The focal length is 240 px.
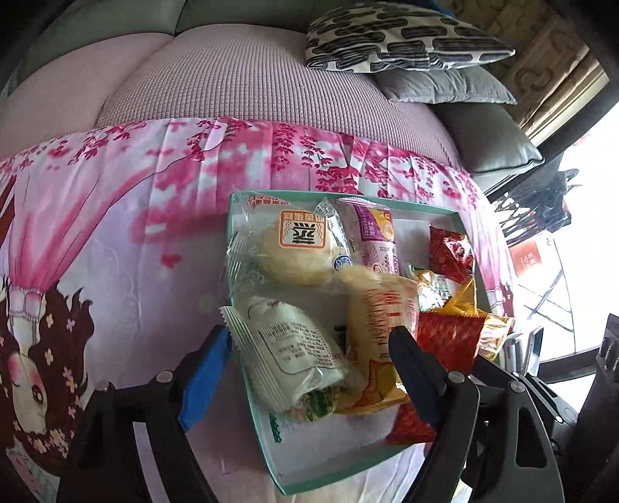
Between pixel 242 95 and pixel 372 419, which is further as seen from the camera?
pixel 242 95

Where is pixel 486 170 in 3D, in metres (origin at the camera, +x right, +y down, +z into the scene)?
(0.425, -0.229, 0.417)

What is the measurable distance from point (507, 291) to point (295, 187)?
1.322 feet

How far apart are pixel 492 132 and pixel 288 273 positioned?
0.616 m

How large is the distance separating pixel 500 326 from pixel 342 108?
0.367 m

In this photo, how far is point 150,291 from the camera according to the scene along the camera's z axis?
0.150 meters

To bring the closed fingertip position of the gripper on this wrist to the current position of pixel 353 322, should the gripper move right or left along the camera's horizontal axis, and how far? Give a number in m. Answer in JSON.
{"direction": "right", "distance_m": 0.030}

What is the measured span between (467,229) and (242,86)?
403 mm

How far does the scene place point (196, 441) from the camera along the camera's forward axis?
0.123 metres

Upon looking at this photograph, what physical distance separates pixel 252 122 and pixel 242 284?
0.705ft

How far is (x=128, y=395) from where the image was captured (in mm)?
56

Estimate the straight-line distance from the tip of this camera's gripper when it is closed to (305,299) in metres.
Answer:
0.027

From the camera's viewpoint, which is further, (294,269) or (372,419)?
(372,419)

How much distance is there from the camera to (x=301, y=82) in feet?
0.968

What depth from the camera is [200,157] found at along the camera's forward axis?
20.3 centimetres

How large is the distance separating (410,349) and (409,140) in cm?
39.8

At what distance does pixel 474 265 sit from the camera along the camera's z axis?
0.224 m

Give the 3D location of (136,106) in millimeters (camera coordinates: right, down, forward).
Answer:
(-240, -222, 208)

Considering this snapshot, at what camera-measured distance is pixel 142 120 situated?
0.687 ft

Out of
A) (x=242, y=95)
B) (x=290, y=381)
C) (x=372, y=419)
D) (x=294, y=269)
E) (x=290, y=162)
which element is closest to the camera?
(x=290, y=381)

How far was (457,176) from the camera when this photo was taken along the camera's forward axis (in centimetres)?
37.6

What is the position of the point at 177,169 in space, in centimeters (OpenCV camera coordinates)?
(-12.6, -9.3, 19.0)

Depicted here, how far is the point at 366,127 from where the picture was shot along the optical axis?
324 mm

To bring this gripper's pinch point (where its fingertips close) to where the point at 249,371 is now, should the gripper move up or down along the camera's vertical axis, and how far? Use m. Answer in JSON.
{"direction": "down", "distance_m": 0.025}

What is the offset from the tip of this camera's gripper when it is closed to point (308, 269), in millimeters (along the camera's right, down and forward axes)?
(0, -33, 11)

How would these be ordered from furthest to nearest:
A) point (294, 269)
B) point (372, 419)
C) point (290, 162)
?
point (290, 162), point (372, 419), point (294, 269)

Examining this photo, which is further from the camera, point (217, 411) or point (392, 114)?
point (392, 114)
